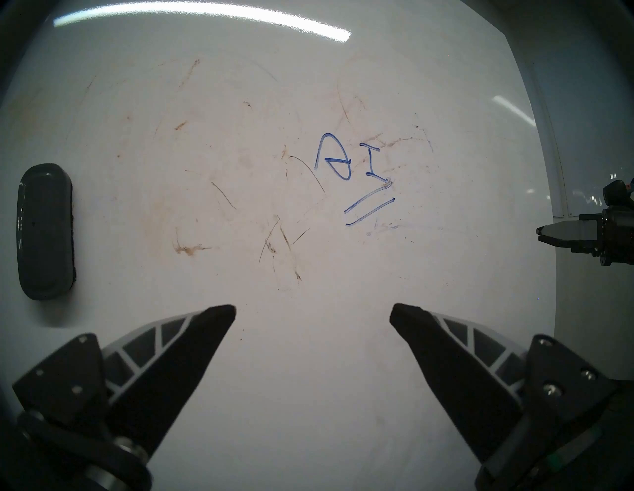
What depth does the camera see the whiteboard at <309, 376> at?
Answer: 28.8 centimetres
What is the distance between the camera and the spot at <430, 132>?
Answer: 38.5 centimetres
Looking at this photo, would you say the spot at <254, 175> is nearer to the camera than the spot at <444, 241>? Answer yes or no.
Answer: yes
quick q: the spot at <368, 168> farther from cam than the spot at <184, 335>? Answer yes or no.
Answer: yes
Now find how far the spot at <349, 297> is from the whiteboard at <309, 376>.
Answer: 11.1 centimetres
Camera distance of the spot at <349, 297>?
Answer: 31.2 centimetres
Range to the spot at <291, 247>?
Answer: 28.7 centimetres
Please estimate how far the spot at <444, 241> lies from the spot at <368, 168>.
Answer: 17.9 centimetres
